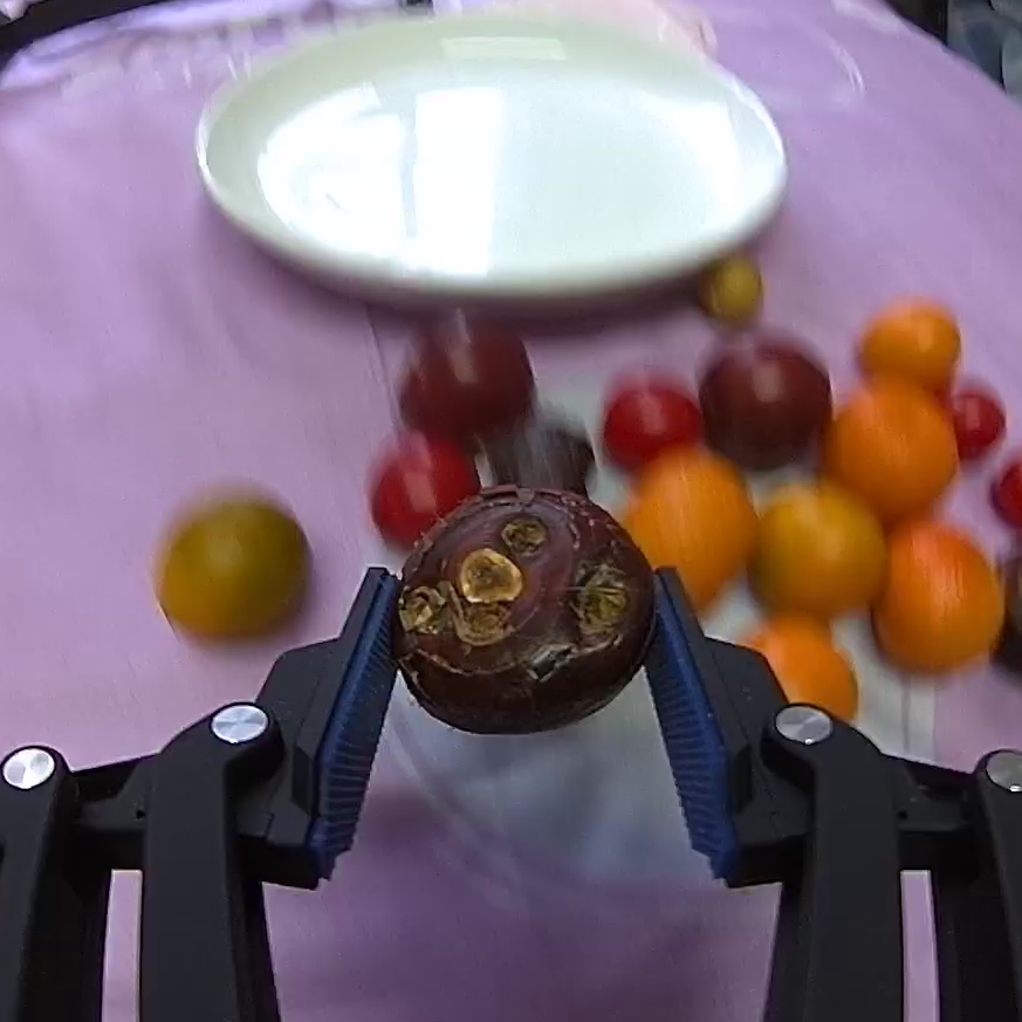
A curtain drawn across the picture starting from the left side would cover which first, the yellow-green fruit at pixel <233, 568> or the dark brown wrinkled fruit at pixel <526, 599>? the yellow-green fruit
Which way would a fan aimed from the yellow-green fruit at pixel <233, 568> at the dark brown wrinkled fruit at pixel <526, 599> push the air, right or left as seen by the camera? right
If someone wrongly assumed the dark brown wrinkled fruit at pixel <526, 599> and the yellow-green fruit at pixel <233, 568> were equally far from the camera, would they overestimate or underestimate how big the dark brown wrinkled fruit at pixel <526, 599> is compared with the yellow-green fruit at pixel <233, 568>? overestimate
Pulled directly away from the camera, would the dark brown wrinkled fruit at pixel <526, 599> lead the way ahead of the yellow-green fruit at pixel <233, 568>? no
